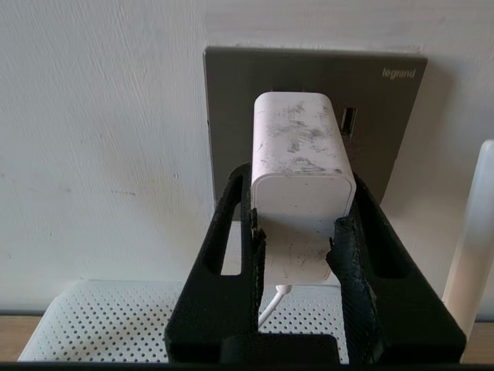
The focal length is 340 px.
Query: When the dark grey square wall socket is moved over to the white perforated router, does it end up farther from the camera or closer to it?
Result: Closer.
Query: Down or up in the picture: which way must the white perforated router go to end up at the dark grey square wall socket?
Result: Up.
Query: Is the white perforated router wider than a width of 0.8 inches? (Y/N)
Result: Y.
